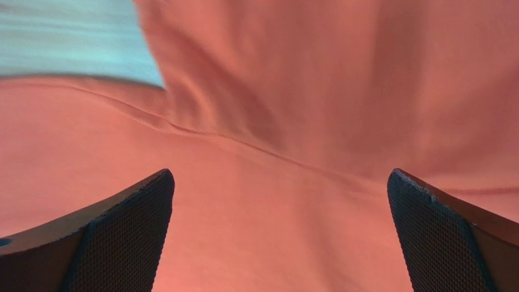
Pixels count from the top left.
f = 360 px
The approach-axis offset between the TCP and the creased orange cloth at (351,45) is 56 millimeters.
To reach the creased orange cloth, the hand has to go right.
